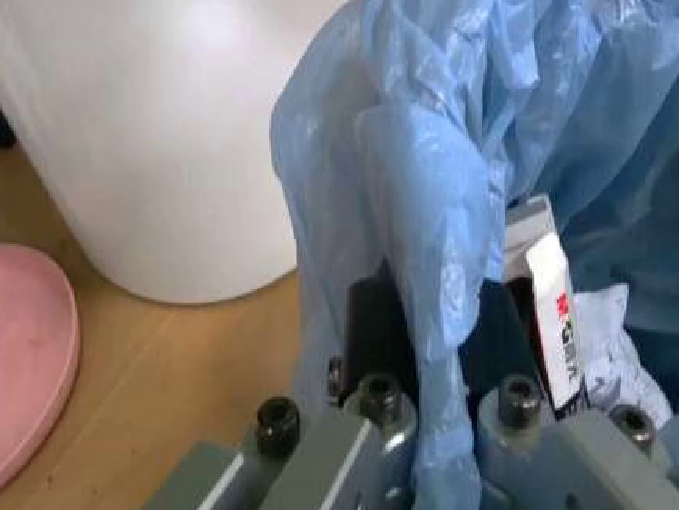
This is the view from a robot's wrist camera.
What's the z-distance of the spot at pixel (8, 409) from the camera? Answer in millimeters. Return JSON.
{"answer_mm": 454}
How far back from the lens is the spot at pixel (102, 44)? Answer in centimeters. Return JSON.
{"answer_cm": 33.6}
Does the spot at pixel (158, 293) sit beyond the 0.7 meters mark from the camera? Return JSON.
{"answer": false}
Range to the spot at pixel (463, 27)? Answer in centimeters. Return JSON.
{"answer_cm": 12.1}
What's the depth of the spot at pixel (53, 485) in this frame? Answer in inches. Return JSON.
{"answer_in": 17.0}
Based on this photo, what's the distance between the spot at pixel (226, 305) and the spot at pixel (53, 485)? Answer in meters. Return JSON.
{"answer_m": 0.180}
